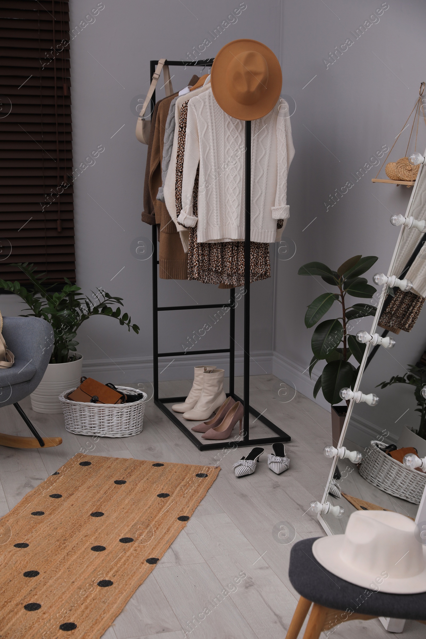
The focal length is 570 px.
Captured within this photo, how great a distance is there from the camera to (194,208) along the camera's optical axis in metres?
2.57

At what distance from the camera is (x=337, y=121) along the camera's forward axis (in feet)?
9.77

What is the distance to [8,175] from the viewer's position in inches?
128

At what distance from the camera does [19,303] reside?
339cm

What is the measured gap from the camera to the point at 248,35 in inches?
140

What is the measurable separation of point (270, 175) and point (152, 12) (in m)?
1.49

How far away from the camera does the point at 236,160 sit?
2525mm

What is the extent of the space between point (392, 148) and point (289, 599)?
6.14 feet

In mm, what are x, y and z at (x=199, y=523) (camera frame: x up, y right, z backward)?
(-719, -47, -2008)

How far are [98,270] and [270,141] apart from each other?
1.43 m

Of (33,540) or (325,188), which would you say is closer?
(33,540)

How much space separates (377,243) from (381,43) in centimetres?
89

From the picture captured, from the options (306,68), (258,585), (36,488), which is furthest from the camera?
(306,68)

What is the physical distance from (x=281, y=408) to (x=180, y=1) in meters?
2.47

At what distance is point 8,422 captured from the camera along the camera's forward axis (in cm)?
295

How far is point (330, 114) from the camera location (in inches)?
120

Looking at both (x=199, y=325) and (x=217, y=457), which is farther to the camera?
(x=199, y=325)

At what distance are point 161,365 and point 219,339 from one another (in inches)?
16.6

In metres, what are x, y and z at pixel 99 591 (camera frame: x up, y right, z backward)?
(-0.77, -0.32, -1.62)

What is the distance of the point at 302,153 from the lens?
3363 millimetres

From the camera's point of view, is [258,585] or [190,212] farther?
[190,212]

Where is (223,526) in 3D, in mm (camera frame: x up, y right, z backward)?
(-723, 37, -1995)

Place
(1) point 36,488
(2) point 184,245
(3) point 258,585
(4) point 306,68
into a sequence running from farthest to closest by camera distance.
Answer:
(4) point 306,68, (2) point 184,245, (1) point 36,488, (3) point 258,585
